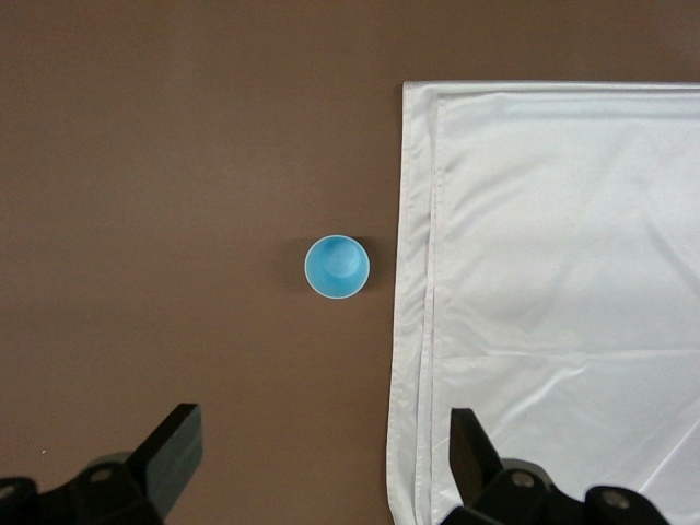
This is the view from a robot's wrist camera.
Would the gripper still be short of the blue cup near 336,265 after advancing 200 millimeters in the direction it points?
Yes.

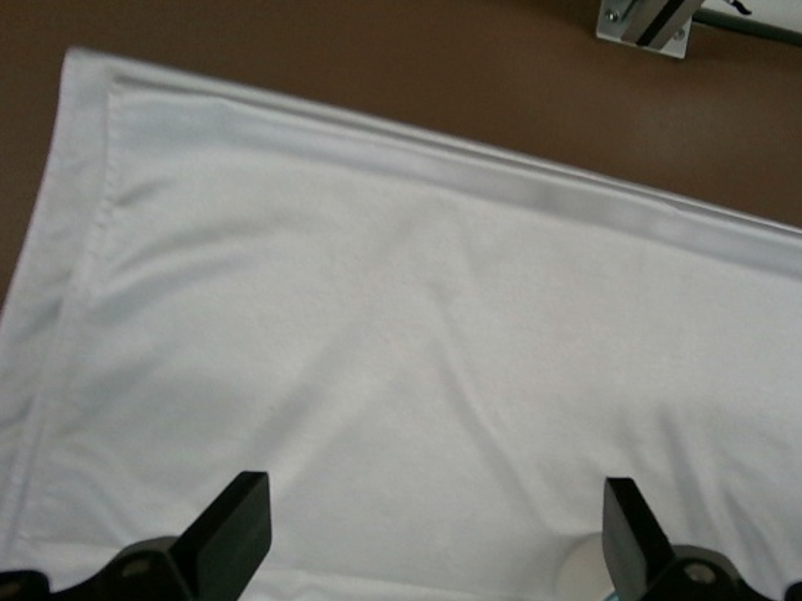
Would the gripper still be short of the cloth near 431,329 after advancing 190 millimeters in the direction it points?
Yes.

